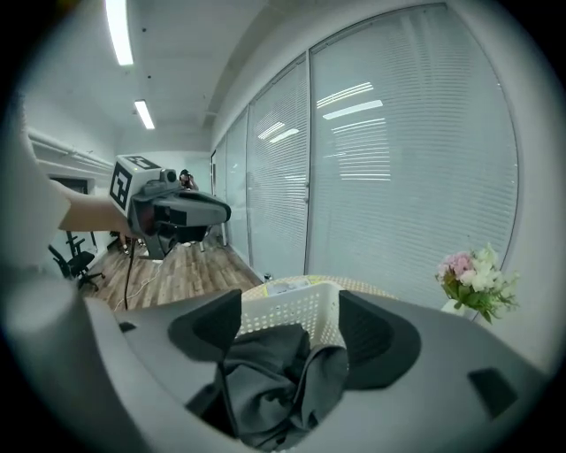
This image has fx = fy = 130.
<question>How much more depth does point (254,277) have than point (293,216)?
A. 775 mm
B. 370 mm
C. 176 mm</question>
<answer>A</answer>
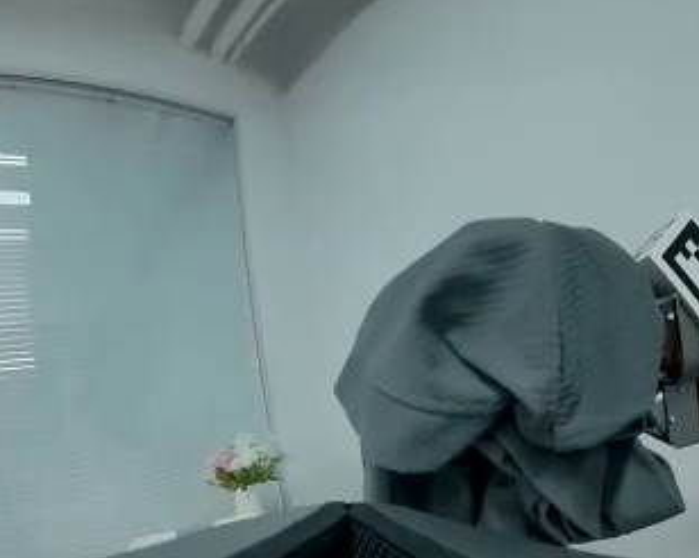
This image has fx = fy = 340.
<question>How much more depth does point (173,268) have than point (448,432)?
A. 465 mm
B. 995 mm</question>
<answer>B</answer>
